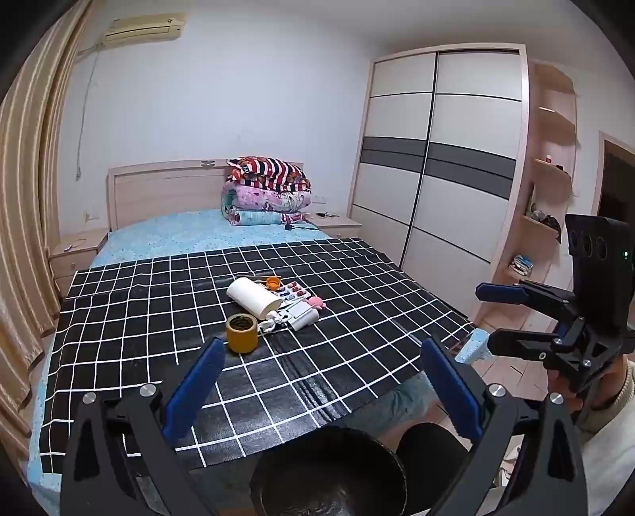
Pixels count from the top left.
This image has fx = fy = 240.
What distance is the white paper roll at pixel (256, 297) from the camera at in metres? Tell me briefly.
Approximately 0.418m.
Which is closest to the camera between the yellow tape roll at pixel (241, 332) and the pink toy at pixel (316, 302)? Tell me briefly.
It's the yellow tape roll.
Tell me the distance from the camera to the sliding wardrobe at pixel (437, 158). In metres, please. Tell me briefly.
I'd say 1.714m.
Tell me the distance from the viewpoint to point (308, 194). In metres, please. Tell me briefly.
It's 1.890m away.
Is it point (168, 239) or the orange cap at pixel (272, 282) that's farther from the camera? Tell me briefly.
That would be point (168, 239).
